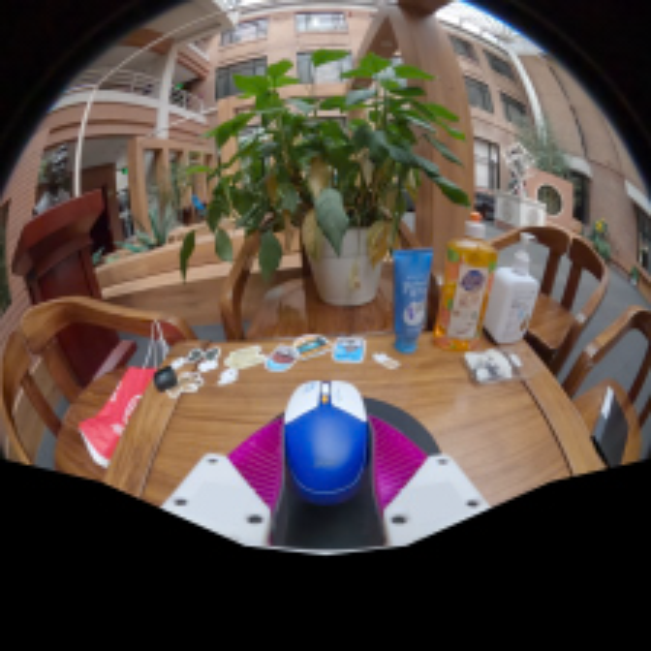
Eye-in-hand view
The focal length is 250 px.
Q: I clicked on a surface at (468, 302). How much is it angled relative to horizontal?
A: ~90 deg.
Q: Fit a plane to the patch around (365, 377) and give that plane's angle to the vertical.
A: ~90 deg.
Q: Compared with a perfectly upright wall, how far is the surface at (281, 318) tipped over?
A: ~88 deg.
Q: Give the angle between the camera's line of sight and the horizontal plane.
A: ~32 deg.
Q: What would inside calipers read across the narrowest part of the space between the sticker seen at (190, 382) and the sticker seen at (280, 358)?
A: ~10.1 centimeters.
